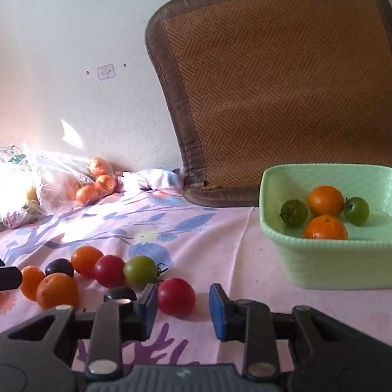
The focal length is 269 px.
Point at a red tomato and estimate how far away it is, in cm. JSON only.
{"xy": [177, 296], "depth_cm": 17.7}
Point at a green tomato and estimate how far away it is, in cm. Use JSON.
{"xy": [140, 271], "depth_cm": 20.8}
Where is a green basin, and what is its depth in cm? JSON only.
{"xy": [365, 262], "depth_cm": 14.3}
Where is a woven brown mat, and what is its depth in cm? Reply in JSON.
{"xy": [289, 89], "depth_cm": 30.7}
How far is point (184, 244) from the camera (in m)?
0.26
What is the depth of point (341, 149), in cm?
32.2
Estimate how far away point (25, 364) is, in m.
0.05
